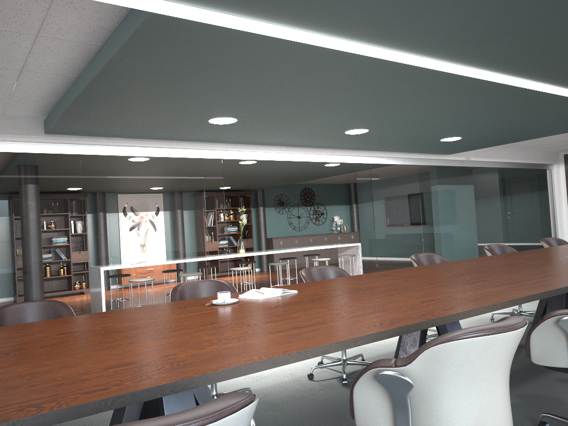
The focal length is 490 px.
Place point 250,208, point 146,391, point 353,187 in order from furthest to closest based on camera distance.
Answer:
point 353,187, point 250,208, point 146,391

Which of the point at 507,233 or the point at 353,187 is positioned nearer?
the point at 507,233

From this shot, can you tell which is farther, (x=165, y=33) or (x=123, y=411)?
(x=165, y=33)

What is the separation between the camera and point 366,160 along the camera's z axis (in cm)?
676

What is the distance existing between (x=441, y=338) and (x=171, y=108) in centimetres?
297

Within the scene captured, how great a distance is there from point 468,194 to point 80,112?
632 cm

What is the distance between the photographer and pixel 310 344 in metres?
1.51

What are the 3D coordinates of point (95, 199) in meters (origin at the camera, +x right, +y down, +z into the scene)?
(-1.80, -0.13, 4.71)

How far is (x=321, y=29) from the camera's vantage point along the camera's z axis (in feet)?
7.97

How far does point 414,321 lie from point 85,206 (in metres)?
3.76

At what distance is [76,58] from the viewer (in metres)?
3.04

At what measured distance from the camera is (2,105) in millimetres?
3974

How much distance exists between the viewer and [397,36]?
2578 millimetres

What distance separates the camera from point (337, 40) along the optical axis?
2.56 m

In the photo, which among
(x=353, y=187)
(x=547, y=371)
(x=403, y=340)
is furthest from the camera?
(x=353, y=187)

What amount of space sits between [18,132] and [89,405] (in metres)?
3.87

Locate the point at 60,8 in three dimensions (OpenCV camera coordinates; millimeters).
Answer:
(-1079, -988, 2377)

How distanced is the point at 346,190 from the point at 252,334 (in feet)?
42.2

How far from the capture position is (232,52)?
2670mm

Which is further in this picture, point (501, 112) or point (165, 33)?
point (501, 112)

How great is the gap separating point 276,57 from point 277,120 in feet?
5.38

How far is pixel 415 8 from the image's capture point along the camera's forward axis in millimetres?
2252

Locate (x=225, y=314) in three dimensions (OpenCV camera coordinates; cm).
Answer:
(-25, 44, 214)
